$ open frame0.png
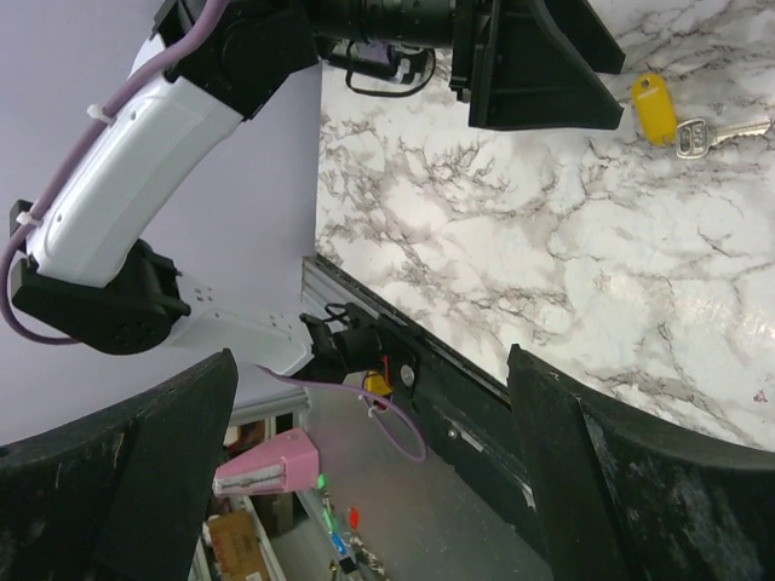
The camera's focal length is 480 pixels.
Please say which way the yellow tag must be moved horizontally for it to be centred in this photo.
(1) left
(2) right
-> 1
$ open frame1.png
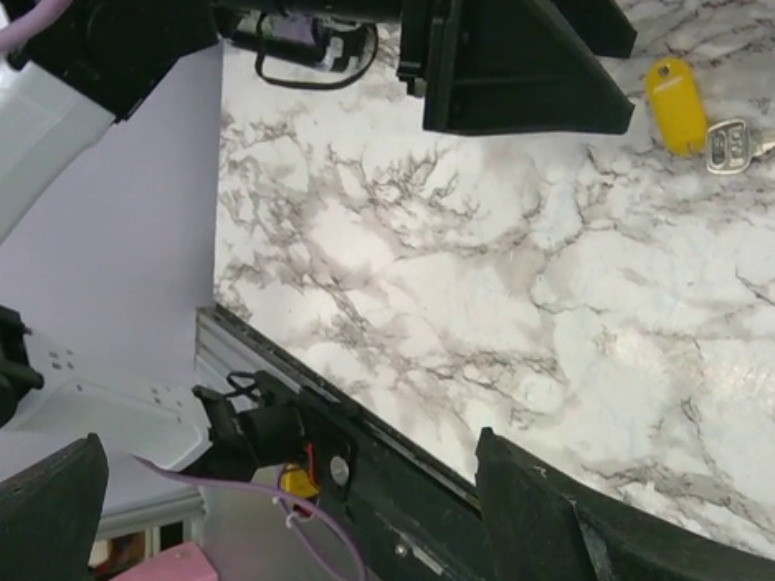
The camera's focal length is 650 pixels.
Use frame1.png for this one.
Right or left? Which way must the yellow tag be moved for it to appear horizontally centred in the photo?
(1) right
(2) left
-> 2
